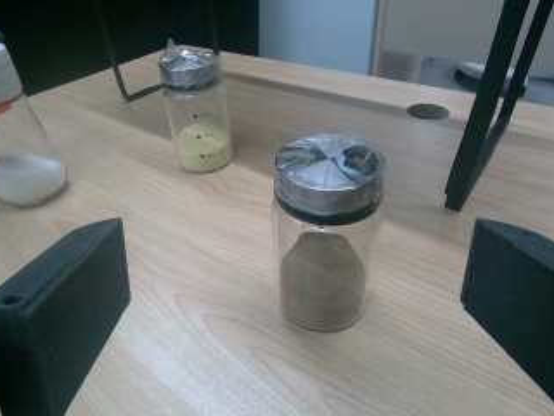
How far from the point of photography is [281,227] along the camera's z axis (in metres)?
0.217

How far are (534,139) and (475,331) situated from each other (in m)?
0.314

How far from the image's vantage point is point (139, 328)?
26.4 cm

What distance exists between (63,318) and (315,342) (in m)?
0.207

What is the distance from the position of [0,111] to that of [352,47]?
1.706 m

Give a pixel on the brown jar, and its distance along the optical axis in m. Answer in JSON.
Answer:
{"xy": [328, 233], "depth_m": 0.203}

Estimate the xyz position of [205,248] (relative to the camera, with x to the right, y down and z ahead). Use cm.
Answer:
(-6.3, 3.5, 32.6)

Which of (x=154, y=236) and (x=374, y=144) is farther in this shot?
(x=374, y=144)

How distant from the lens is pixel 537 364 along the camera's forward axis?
2.95 inches

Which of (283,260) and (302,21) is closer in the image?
(283,260)

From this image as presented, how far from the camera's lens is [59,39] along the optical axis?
75.7 cm

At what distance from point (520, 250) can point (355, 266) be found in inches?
5.87

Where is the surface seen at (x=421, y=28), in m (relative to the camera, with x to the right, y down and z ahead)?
(0.599, -0.744, 1.587)

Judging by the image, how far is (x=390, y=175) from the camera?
408 millimetres

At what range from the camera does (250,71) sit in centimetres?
69.9

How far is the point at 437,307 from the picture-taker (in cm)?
27.0

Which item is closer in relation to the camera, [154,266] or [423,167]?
[154,266]

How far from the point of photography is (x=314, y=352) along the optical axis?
0.244 metres
